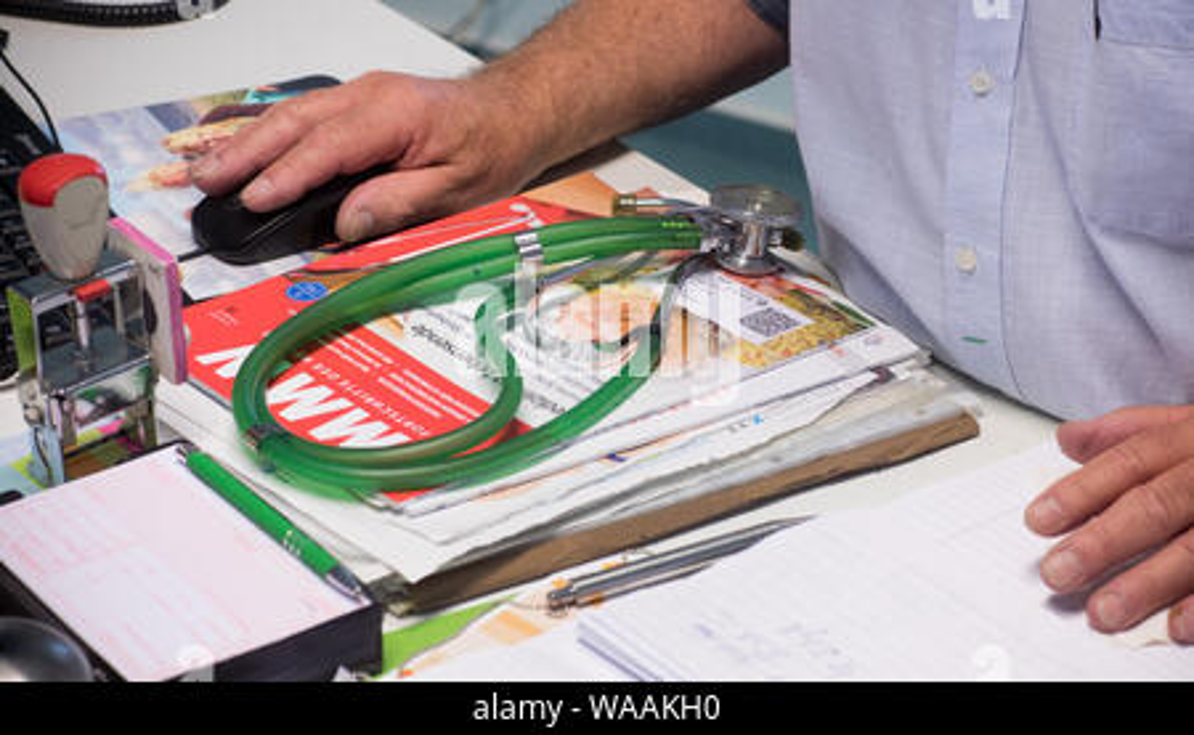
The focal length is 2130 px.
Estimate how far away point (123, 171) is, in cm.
115.1
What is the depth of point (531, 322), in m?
1.017
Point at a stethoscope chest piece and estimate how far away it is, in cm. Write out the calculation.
Location: (749, 226)
Edge pixels: (701, 248), (799, 205)
Size in pixels = sqrt((799 - 701)^2 + (248 - 205)^2) = 107 px
True size ≈ 5.4 cm
Depth = focal length * true size / size in pixels = 2130 * 5.4 / 107 = 107.5 cm
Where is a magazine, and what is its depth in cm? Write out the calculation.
Location: (547, 340)
Edge pixels: (192, 351), (914, 346)
Size in pixels = sqrt((914 - 192)^2 + (351 - 346)^2) = 722 px
True size ≈ 33.9 cm
Depth = focal length * true size / size in pixels = 2130 * 33.9 / 722 = 100.0 cm
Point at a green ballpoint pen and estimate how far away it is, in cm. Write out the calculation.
Location: (271, 521)
Edge pixels: (179, 447), (367, 601)
Size in pixels = sqrt((367 - 179)^2 + (601 - 447)^2) = 243 px
True size ≈ 9.8 cm
Depth = focal length * true size / size in pixels = 2130 * 9.8 / 243 = 85.9 cm
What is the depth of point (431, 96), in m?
1.154
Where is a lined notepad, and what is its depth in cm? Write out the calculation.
Location: (882, 601)
Edge pixels: (579, 627), (1184, 648)
Size in pixels = sqrt((1184 - 579)^2 + (648 - 627)^2) = 605 px
True size ≈ 24.5 cm
Depth = focal length * true size / size in pixels = 2130 * 24.5 / 605 = 86.3 cm
